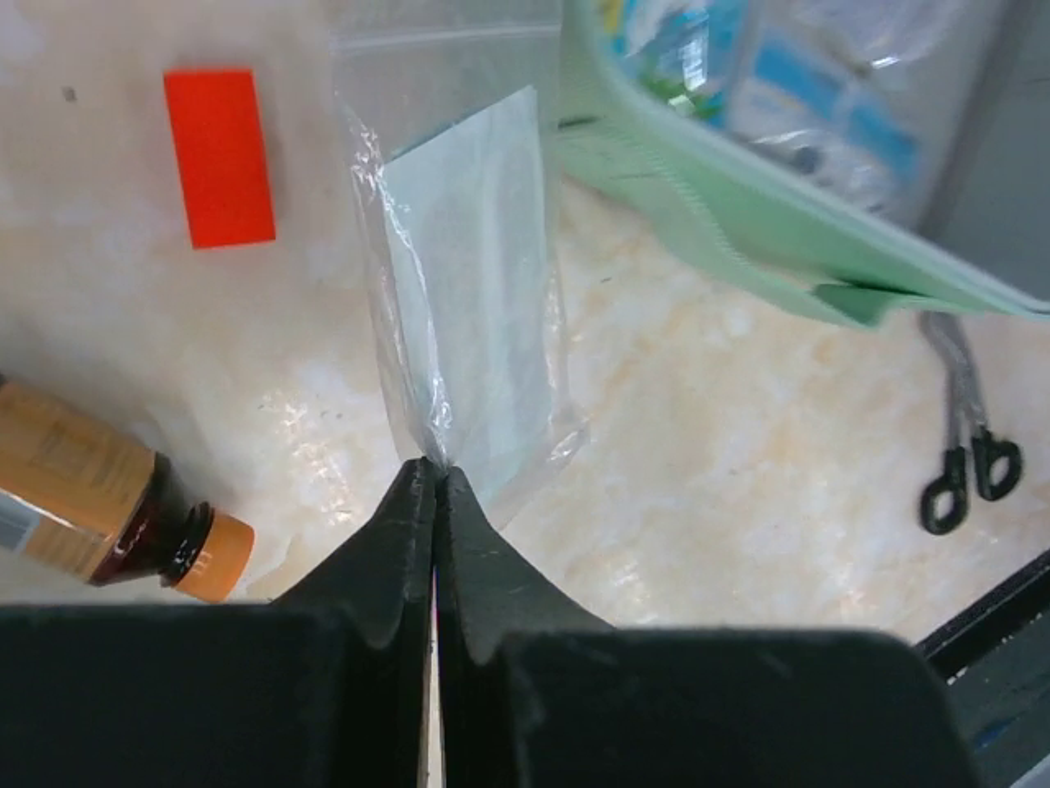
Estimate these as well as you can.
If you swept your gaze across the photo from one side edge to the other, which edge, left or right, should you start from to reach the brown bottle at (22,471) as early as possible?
left

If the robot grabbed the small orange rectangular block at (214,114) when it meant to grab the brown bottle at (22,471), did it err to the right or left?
right

